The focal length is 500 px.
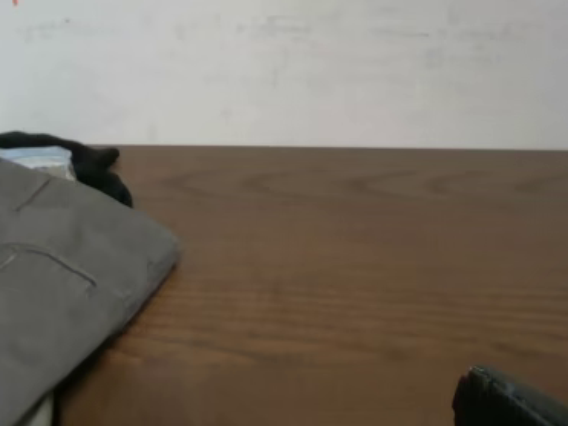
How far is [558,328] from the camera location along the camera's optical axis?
15.15 inches

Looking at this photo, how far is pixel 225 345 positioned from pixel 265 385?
4.1cm

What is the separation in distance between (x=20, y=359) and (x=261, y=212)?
0.277 meters

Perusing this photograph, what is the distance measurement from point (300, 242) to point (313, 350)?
13.0cm

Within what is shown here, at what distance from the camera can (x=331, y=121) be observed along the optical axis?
628mm

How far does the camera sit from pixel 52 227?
1.180 ft

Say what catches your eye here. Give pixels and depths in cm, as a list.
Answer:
- white wall (345, 34): 57.6 cm

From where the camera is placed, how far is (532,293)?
0.419m

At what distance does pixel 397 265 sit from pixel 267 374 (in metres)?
0.169

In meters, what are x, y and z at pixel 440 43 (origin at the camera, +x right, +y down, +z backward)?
(0.178, -0.196, -0.601)

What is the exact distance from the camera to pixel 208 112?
59.6cm

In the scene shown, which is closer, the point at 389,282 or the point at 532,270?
the point at 389,282

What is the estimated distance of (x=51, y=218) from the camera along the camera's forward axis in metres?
0.371

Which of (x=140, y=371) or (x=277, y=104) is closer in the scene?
(x=140, y=371)

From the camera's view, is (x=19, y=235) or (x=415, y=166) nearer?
(x=19, y=235)

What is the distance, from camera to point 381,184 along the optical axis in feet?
1.848

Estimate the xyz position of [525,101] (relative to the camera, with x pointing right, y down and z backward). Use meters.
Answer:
(0.299, -0.139, -0.658)

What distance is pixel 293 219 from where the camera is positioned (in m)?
0.483
